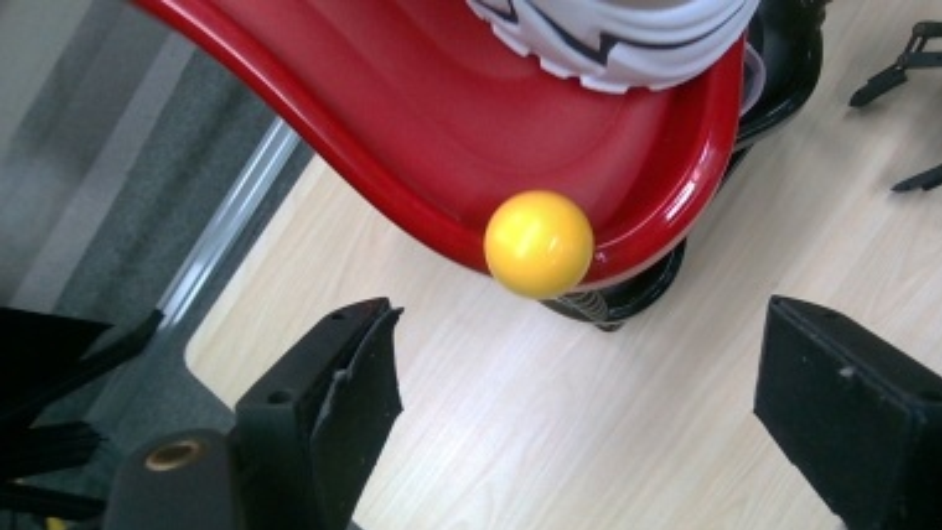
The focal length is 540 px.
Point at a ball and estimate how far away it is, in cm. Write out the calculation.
Position in the image: (539, 241)
Opposite edges: (484, 246), (593, 246)
Apparent size = 593 - 484 = 109 px
Actual size ~ 3.1 cm
Distance from the camera = focal length * actual size / apparent size = 540 * 3.1 / 109 = 15.4 cm
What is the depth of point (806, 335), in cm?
8.3
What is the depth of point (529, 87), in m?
0.18
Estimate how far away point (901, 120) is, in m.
0.45
